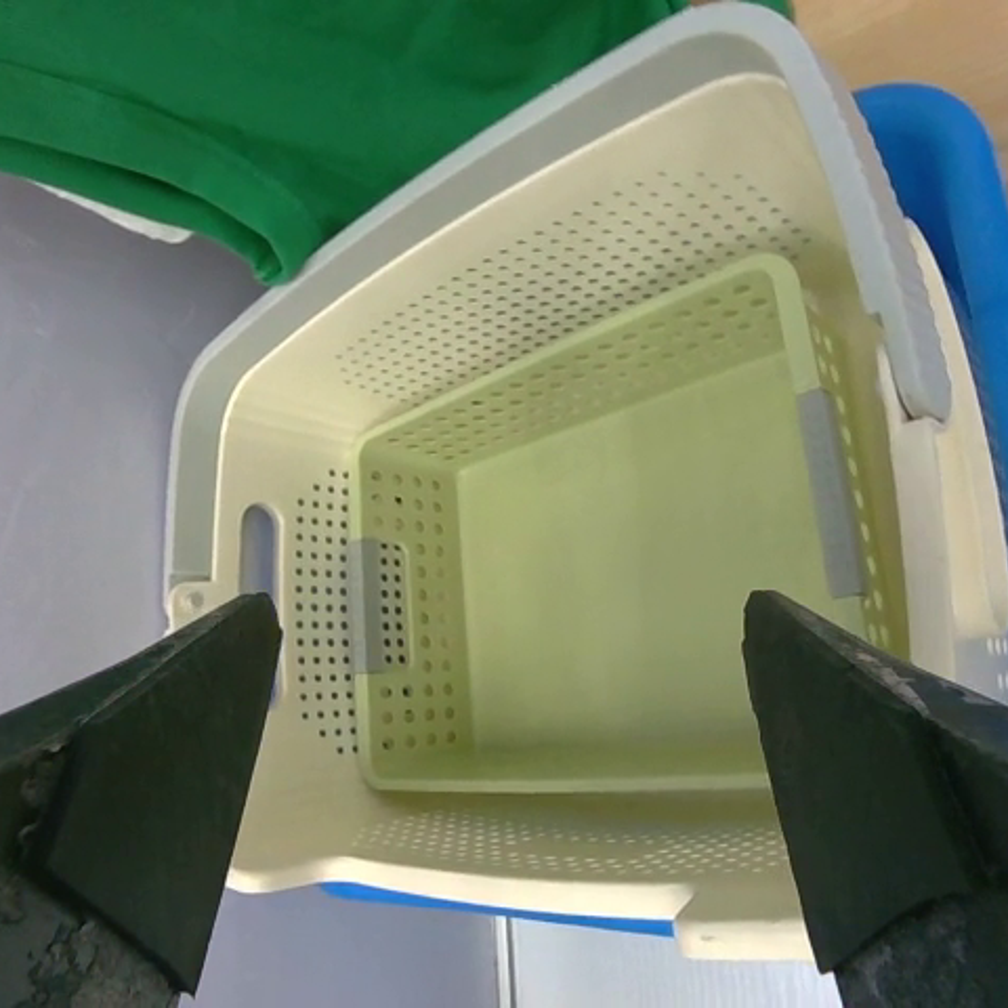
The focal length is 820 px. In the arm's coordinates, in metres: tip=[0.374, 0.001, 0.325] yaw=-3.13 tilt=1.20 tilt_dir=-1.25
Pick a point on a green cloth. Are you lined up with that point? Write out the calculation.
Green cloth: at (250, 124)
Spot straight below the gripper: (913, 647)
Offset right in the image ≈ -0.162 m
Offset up in the image ≈ 0.203 m
Image right, in the arm's axes = (cos(yaw), sin(yaw)) = (cos(-3.13), sin(-3.13)) = (-1.000, -0.012)
Image up, in the arm's axes = (-sin(yaw), cos(yaw)) = (0.012, -1.000)
Move = offset right · image right + offset up · image up = -0.162 · (-1.000, -0.012) + 0.203 · (0.012, -1.000) = (0.164, -0.201) m
Goal = tip + move = (0.374, 0.001) + (0.164, -0.201) = (0.538, -0.200) m
Distance to move = √(0.164² + (-0.201)²) = 0.259 m
Lined up (within 0.02 m)? 0.259 ≥ 0.02, so no
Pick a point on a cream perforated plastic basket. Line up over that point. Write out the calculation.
Cream perforated plastic basket: at (704, 148)
Spot straight below the gripper: (913, 647)
Offset right in the image ≈ -0.012 m
Offset up in the image ≈ 0.173 m
Image right, in the arm's axes = (cos(yaw), sin(yaw)) = (cos(-3.13), sin(-3.13)) = (-1.000, -0.012)
Image up, in the arm's axes = (-sin(yaw), cos(yaw)) = (0.012, -1.000)
Move = offset right · image right + offset up · image up = -0.012 · (-1.000, -0.012) + 0.173 · (0.012, -1.000) = (0.014, -0.173) m
Goal = tip + move = (0.374, 0.001) + (0.014, -0.173) = (0.388, -0.172) m
Distance to move = √(0.014² + (-0.173)²) = 0.174 m
Lined up already (within 0.02 m)? 0.174 ≥ 0.02, so no
